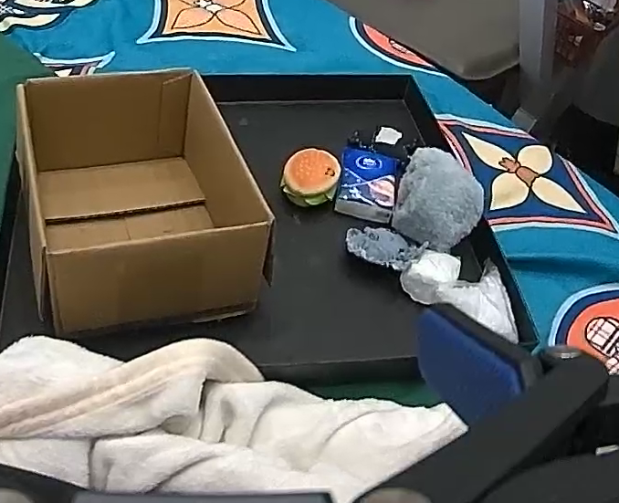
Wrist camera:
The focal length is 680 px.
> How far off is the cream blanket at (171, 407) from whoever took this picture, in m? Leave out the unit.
0.373
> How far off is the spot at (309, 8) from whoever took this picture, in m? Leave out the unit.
0.828
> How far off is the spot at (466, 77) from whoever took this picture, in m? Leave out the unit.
0.828
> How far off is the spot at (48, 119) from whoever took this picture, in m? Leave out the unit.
0.504
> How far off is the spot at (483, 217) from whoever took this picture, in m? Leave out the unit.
0.575
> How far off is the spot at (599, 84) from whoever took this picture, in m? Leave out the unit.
1.091
